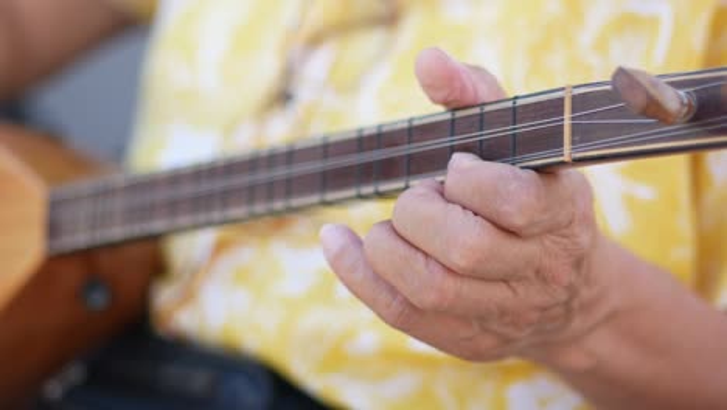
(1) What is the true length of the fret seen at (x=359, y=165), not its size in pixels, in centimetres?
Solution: approx. 3.0 centimeters
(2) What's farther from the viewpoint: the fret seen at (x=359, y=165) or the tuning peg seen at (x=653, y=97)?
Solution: the fret
